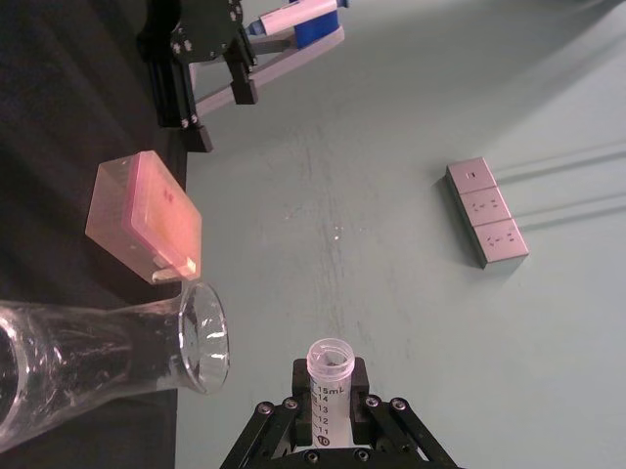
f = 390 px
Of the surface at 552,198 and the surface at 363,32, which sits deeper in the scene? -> The surface at 363,32 is further away.
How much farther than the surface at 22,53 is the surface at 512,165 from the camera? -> Roughly 60.4 cm.
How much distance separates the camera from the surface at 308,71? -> About 113.7 cm from the camera.
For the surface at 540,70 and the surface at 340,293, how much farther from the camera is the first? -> Roughly 19.3 cm.
